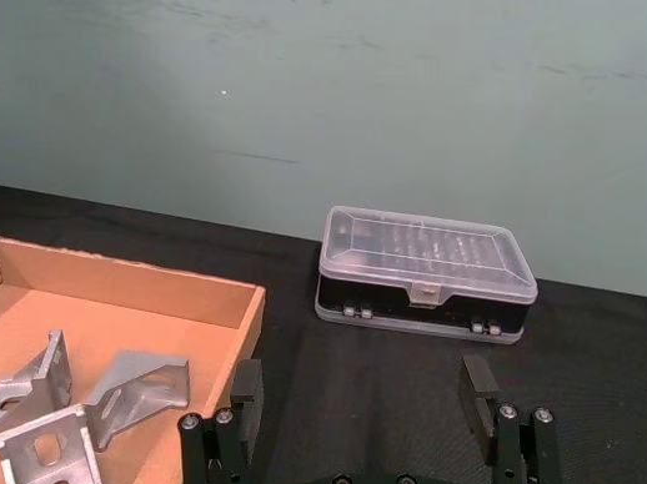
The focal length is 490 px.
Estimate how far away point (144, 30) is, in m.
0.66
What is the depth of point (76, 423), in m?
0.23
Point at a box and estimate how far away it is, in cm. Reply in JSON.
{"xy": [412, 273], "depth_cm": 34.7}
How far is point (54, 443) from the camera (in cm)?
25.5
